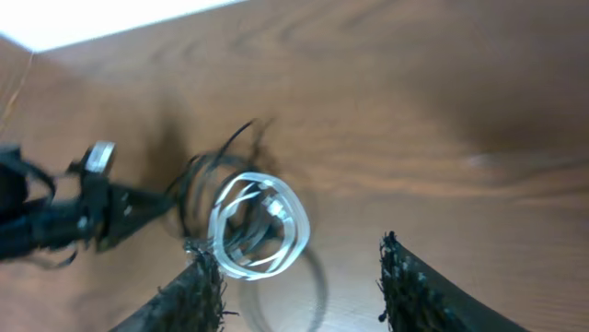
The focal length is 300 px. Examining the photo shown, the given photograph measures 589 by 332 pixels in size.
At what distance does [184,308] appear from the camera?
0.233 feet

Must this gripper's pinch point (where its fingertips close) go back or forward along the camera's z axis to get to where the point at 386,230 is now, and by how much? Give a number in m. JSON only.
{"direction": "forward", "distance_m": 0.235}

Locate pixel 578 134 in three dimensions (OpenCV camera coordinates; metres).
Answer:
(0.275, -0.029, 0.284)

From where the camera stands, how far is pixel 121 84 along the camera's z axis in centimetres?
62.0

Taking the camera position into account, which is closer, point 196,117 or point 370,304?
point 370,304

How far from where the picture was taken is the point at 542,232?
10.78 inches

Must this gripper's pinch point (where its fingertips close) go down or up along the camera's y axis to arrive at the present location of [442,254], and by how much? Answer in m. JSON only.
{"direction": "down", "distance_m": 0.056}

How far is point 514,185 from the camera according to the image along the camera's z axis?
29.3cm

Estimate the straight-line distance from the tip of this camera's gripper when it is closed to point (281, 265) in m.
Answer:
0.285

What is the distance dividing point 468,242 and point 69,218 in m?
0.437

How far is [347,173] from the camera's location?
367mm

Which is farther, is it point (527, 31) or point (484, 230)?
point (527, 31)

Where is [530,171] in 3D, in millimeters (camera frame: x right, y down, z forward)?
(235, 6, 291)

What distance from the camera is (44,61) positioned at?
2.625 ft

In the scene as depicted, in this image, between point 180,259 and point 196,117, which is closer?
point 180,259

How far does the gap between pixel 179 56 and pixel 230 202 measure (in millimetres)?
325

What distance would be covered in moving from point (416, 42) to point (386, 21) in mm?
56

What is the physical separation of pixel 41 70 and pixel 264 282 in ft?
2.822

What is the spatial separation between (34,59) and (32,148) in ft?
1.017

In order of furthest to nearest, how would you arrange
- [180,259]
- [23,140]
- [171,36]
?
1. [23,140]
2. [171,36]
3. [180,259]

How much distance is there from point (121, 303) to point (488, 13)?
25.26 inches

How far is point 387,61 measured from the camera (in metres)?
0.388

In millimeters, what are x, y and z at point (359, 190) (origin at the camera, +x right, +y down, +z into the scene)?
(80, 30, 355)

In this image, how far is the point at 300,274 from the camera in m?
0.355

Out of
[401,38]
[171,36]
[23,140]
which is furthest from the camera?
[23,140]

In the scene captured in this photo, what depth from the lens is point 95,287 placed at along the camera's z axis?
1.596 feet

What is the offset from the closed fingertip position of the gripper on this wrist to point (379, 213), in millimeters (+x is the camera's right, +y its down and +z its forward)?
(100, 20, 243)
